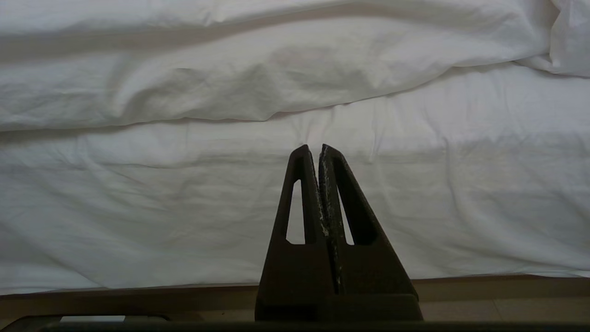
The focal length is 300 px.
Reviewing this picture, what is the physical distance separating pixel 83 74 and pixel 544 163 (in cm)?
47.0

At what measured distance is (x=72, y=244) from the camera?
38.0 cm

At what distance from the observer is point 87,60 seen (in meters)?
0.257

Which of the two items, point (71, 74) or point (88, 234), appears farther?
point (88, 234)

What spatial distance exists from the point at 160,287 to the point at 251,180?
0.787ft

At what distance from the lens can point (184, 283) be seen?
16.69 inches

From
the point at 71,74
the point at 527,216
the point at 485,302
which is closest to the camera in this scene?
the point at 71,74

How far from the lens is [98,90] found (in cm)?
27.5

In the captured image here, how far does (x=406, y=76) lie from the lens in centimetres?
31.1

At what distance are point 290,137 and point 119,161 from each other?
183mm

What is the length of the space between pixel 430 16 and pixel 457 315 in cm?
68.0

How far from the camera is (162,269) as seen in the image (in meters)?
0.413

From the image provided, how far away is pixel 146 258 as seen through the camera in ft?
1.323

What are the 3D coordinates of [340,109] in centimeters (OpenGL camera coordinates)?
(4.8, 6.2, -31.6)

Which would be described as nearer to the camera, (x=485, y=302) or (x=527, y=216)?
(x=527, y=216)

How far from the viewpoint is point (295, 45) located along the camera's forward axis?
279 millimetres

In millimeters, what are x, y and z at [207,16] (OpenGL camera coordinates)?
(-79, 135, -264)
